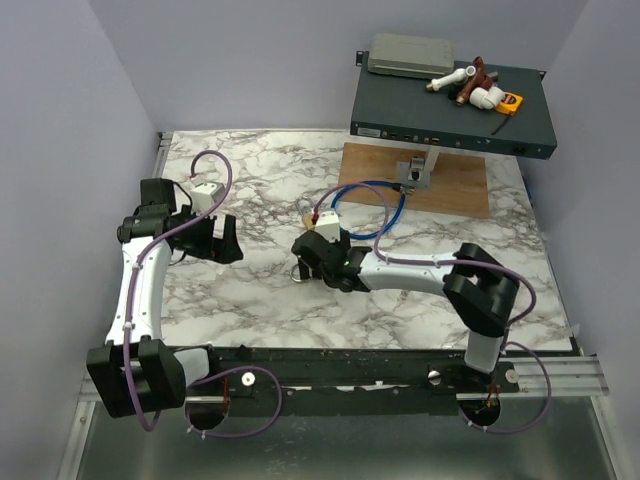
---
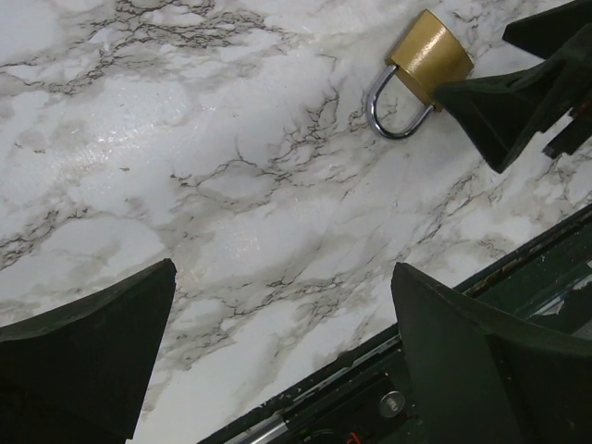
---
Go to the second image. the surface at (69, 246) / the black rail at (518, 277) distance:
43.8 centimeters
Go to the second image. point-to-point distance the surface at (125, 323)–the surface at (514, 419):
10.0 centimeters
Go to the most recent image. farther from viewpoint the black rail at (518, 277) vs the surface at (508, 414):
the black rail at (518, 277)
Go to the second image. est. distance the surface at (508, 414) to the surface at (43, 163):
29.0 centimeters
